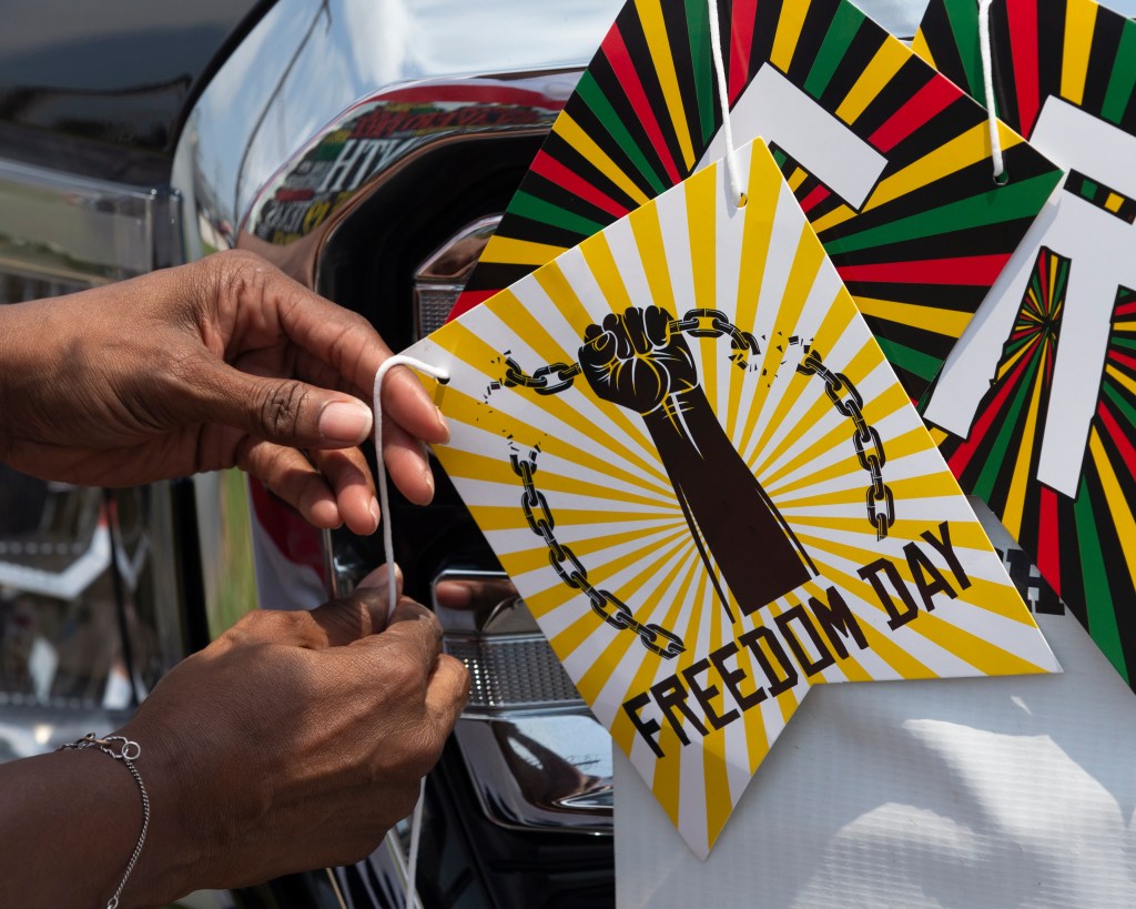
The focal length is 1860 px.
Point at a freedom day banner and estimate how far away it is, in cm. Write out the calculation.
Pixel: (713, 484)
Opposite edges: (571, 251), (833, 677)
Size in pixels = sqrt((833 - 571)^2 + (677 - 251)^2) = 500 px
True size: about 18.4 cm
Depth = focal length * true size / size in pixels = 1860 * 18.4 / 500 = 68.4 cm
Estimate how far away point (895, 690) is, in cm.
68.2
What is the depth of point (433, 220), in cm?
77.4
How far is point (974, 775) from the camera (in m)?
0.68
